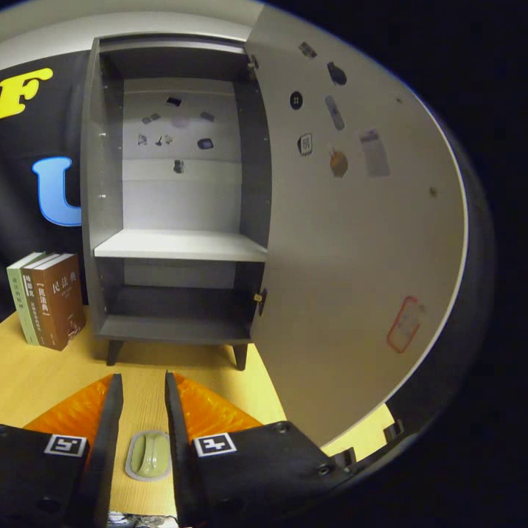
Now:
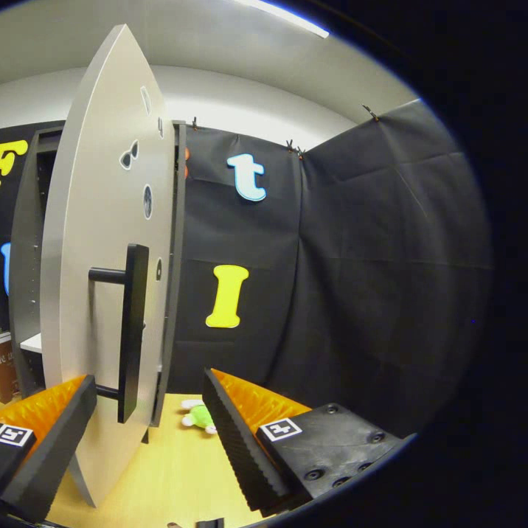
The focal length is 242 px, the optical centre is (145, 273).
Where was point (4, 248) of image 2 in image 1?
[40, 165]
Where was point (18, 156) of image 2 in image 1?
[43, 81]
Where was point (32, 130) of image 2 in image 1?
[55, 58]
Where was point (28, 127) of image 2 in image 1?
[49, 58]
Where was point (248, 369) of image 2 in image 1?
hidden
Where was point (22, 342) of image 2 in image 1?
[97, 248]
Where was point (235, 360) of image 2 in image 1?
hidden
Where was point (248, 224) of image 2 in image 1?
hidden
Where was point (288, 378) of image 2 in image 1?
hidden
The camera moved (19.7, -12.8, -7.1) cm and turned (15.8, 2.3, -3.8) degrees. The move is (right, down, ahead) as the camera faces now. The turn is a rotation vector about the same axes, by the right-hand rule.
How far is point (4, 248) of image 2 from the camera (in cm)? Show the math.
Same point in image 1: (40, 165)
Lens distortion: too large to triangulate
Depth by eye ≈ 92.2 cm
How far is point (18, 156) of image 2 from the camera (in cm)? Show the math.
Same point in image 1: (43, 81)
Lens distortion: too large to triangulate
Depth by eye ≈ 89.3 cm
